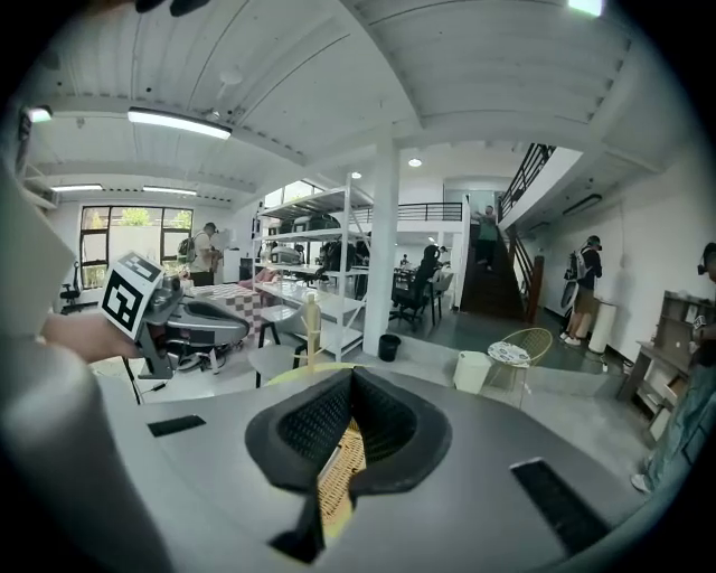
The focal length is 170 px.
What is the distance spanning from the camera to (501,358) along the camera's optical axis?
3.595ft

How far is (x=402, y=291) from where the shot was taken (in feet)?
6.980

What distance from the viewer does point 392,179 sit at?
1.707 meters

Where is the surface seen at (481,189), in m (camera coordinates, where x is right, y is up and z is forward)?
(5.065, 3.743, 5.353)

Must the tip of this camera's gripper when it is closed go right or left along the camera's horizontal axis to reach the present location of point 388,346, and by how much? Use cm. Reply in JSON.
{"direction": "right", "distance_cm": 38.7}

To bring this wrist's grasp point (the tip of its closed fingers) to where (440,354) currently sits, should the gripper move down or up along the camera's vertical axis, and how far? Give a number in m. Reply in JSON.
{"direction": "down", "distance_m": 0.755}

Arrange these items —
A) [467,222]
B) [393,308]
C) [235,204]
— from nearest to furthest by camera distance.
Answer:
[393,308] → [467,222] → [235,204]

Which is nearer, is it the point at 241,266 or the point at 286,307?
the point at 286,307

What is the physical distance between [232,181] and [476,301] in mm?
6014

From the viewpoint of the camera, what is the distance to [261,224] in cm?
525.7

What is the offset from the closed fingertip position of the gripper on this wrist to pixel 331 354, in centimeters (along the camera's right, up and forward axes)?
(-28.4, -82.0, 185.5)

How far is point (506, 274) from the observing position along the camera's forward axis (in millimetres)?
3291

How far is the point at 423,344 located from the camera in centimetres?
181.3

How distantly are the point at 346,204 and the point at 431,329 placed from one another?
6.204 feet

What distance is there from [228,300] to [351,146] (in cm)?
240.7

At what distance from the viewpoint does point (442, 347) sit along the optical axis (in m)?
1.694

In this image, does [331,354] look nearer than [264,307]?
Yes

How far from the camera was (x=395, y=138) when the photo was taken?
1.598m

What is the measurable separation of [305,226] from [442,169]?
21.139ft

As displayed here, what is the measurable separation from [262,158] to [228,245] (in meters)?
3.459

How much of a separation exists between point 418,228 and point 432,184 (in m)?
2.092

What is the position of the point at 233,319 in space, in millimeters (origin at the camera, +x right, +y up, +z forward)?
(-173, -52, 206)

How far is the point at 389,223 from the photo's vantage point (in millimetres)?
1771

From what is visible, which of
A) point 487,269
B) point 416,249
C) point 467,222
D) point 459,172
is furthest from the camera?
point 416,249

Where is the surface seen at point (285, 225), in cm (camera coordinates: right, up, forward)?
(-104.8, 86.2, 236.9)

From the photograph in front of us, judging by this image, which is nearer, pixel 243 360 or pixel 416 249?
pixel 243 360

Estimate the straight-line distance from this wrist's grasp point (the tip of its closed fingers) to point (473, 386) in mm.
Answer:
1799
